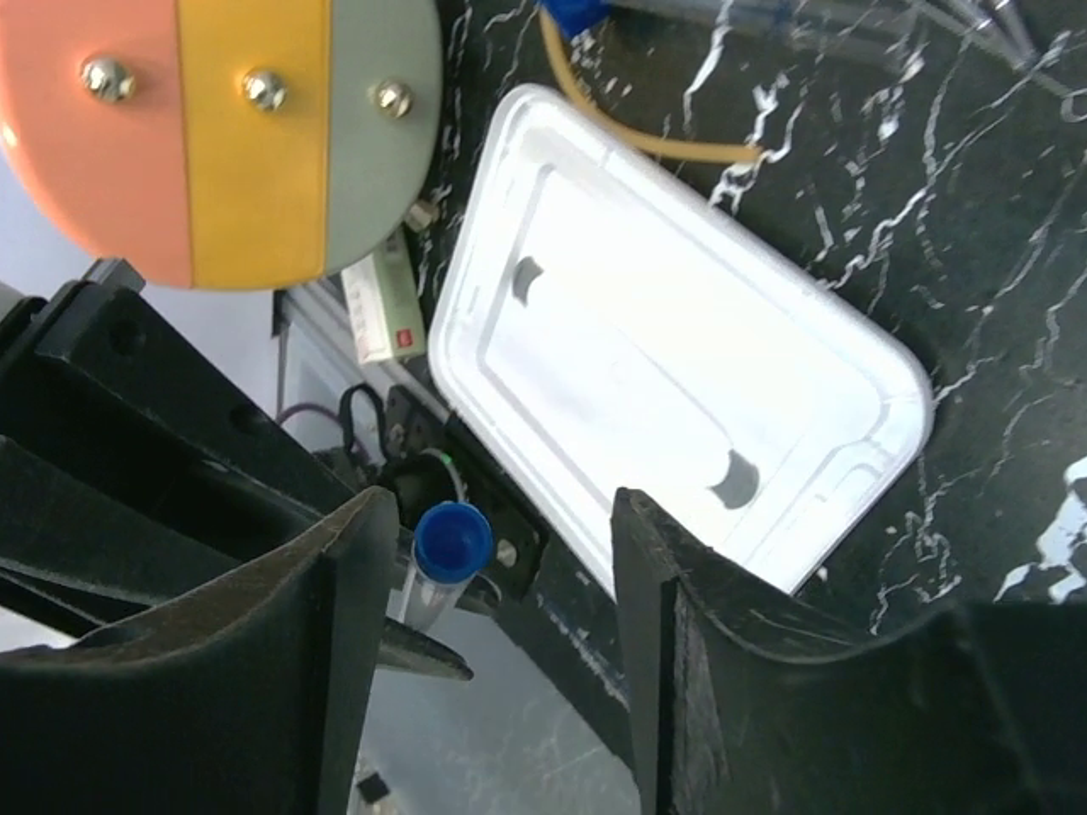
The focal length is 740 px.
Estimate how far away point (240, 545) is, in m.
0.19
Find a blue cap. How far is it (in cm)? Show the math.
Location: (454, 530)
Opposite edges: (453, 503), (453, 583)
Apparent span = 583 - 503 = 80 px
True span ≈ 2.2 cm
Depth = focal length · true span / apparent span = 740 · 2.2 / 80 = 20.4 cm
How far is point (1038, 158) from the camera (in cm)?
25.2
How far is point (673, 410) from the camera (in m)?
0.39
